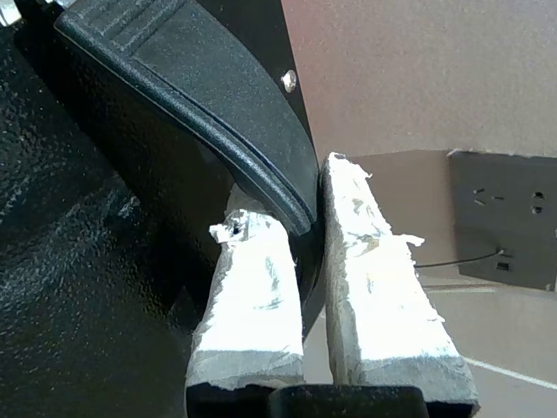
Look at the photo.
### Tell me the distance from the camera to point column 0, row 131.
Roughly 9.1 cm from the viewpoint.

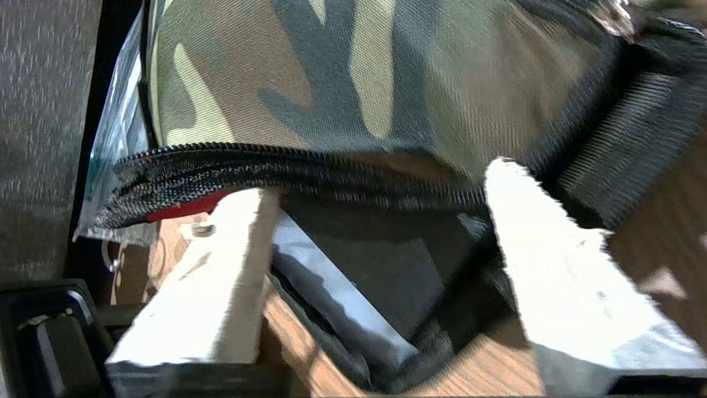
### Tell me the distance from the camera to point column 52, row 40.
Roughly 59.3 cm from the viewpoint.

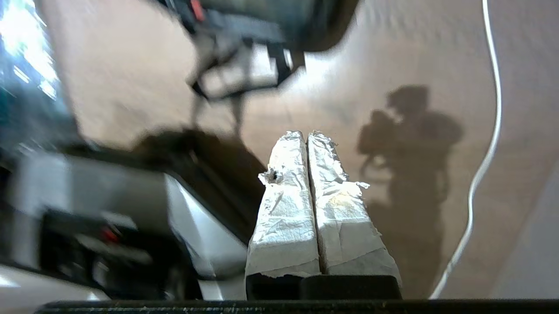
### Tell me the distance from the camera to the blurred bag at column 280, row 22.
Roughly 38.2 cm from the viewpoint.

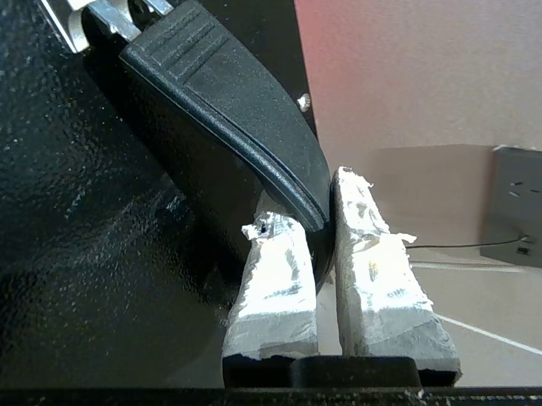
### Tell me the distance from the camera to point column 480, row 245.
Roughly 41.0 cm from the viewpoint.

